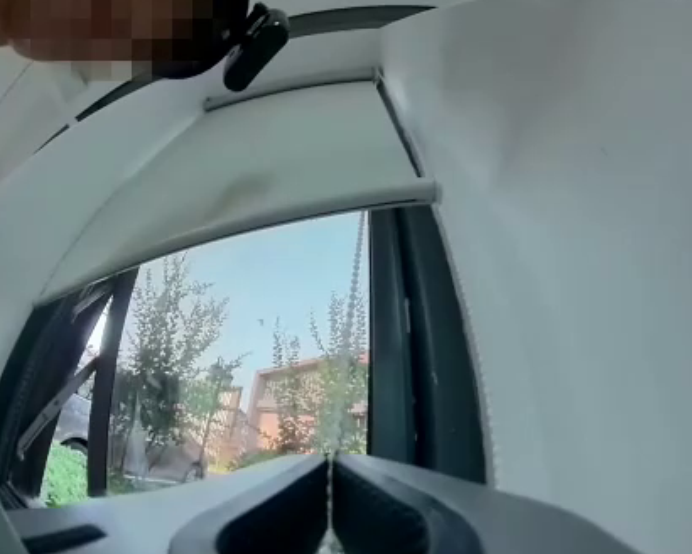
Guess how far the point at (378, 438) is from the lens. [cm] Round it. Answer in a sentence.
It's 19 cm away.

Nearer to camera: the point at (522, 320), or the point at (115, 372)? Answer in a sentence.
It looks like the point at (522, 320) is nearer.

Let me know the depth of the point at (546, 225). [cm] Round it. Tell me briefly.
Roughly 10 cm.

Tell me how far into the scene the point at (520, 477) sits, measured from the camera. [cm] Round it. Tell me briefly.
About 9 cm from the camera.

